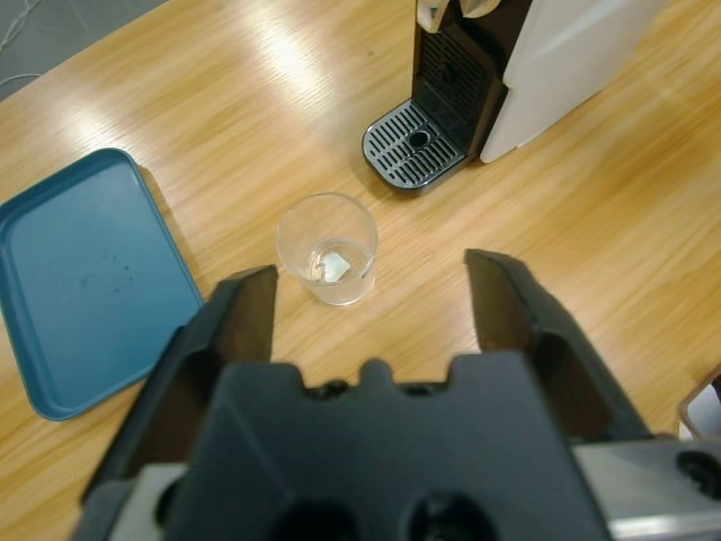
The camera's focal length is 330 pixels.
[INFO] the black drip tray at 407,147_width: 8.3 cm
